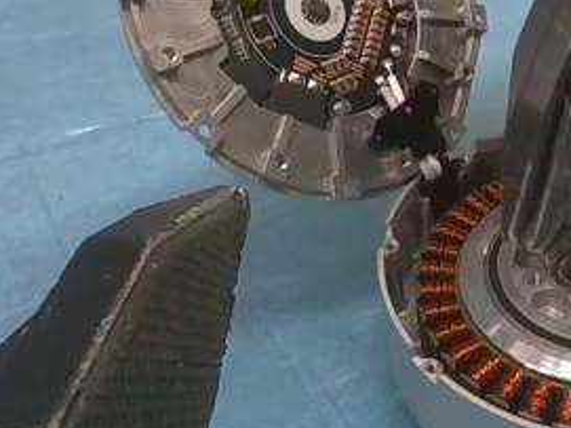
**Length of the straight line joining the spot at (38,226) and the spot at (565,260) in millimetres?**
152 millimeters

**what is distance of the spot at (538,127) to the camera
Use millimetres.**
161 millimeters

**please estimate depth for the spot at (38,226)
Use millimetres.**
254 millimeters

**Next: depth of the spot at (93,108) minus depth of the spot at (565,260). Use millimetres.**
125 millimeters

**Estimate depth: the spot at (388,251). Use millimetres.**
182 millimeters

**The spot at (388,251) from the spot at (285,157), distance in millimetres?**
32 millimeters

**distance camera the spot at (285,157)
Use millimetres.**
191 millimeters

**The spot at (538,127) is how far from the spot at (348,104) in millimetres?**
50 millimeters

